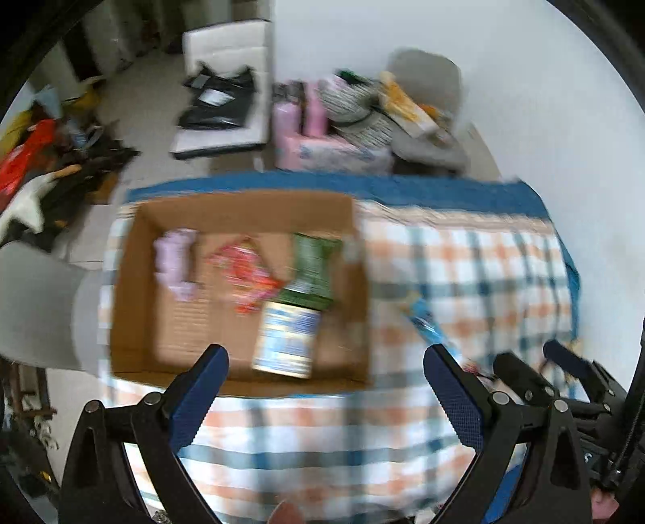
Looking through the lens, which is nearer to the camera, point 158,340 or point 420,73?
point 158,340

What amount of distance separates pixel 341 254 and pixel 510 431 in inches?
14.81

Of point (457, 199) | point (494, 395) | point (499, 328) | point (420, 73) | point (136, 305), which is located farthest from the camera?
point (420, 73)

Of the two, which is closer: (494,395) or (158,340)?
(494,395)

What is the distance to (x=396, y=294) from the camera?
406 millimetres

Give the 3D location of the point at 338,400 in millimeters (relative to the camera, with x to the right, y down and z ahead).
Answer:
(20, 190, 339)

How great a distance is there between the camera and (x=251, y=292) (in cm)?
35.2

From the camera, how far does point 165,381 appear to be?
24.8 cm

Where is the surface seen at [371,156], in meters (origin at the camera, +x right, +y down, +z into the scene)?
(0.219, -0.547, 1.051)

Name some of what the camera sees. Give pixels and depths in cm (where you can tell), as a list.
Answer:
- white chair (227, 48)
- red-and-orange pouch (246, 274): 35.9 cm
- green pack (315, 265): 35.2 cm
- cardboard box (241, 201): 33.2 cm
- blue-and-white pack (288, 343): 31.1 cm

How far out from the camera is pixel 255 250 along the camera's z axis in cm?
37.6

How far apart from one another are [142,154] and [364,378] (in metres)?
2.046

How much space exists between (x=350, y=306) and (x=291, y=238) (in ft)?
0.495

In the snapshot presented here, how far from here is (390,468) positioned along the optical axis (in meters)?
0.309

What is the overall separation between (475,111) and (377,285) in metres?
1.167

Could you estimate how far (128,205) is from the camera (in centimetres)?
40.8

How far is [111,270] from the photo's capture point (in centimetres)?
35.4

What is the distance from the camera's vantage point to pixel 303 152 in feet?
3.300
